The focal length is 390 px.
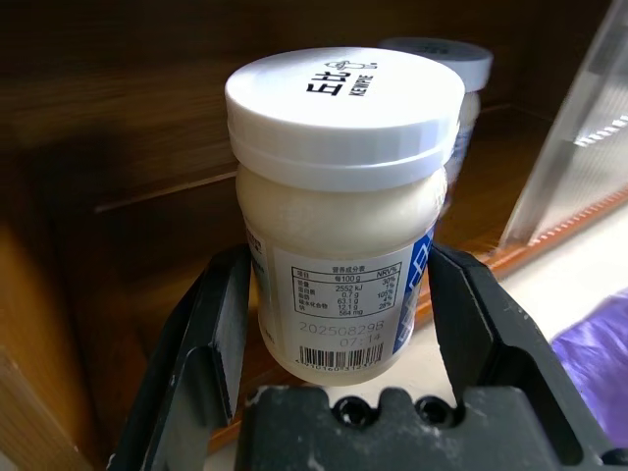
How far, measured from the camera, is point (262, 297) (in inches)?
4.36

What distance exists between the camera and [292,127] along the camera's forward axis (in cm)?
6.8

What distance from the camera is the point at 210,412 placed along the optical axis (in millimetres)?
77

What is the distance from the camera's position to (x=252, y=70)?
0.094 metres

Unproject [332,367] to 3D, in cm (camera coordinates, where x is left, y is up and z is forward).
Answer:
(-0.5, -3.7, 10.9)

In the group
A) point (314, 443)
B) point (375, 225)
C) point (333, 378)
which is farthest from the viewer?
point (333, 378)

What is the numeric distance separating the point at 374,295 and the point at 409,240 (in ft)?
0.055

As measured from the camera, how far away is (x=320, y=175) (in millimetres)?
72

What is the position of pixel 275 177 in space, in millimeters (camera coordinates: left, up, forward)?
(8, 12, 76)

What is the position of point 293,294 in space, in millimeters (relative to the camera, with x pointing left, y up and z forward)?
(5, -14, 95)

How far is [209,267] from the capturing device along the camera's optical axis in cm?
9.8

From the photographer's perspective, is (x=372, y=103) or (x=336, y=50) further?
(x=336, y=50)

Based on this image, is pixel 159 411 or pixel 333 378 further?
pixel 333 378

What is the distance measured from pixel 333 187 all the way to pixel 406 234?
21 mm

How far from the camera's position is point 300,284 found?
92 millimetres

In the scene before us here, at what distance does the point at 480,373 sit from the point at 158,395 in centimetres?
6.0

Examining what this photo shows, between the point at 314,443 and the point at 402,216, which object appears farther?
the point at 402,216

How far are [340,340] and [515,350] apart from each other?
0.147 feet

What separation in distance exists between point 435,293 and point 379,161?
0.053m

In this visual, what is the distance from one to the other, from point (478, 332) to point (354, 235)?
1.24 inches

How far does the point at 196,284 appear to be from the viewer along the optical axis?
0.092m

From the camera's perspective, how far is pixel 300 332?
0.340 ft

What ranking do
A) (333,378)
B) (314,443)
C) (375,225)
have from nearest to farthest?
(314,443)
(375,225)
(333,378)
